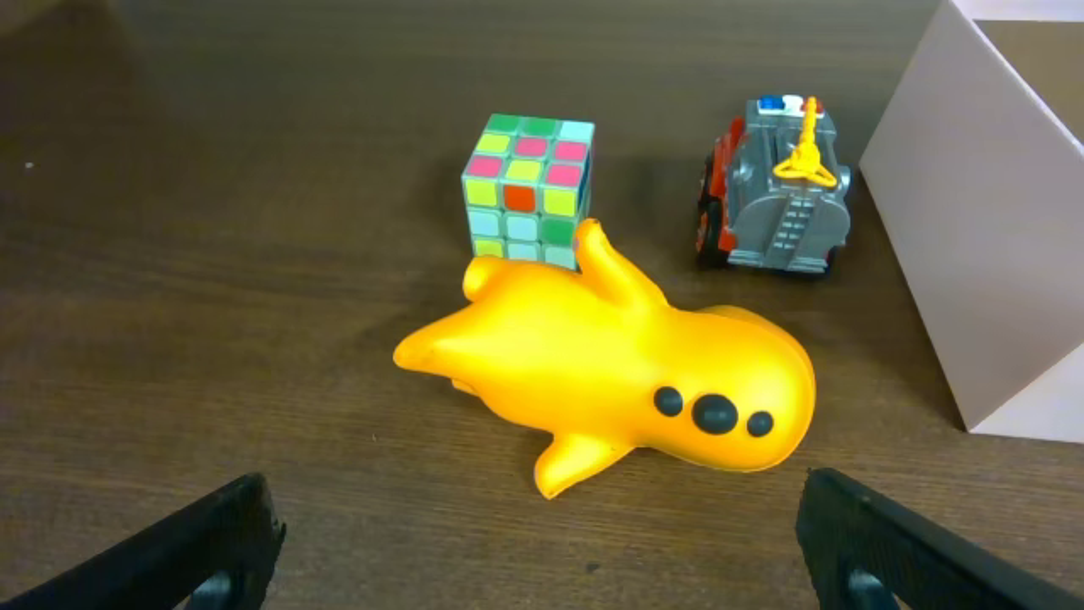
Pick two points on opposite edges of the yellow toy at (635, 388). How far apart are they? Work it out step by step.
Physical size: about 12.3 cm
Edges: (483, 256), (730, 470)
Size in the image = sqrt((730 - 483)^2 + (470 - 256)^2) = 327 px
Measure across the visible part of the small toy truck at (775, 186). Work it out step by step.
Physical size: about 8.5 cm
Edges: (769, 268), (783, 95)
Size in the image = sqrt((783 - 769)^2 + (268 - 95)^2) = 174 px
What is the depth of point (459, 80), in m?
0.423
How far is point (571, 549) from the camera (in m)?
0.201
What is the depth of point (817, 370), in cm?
24.8
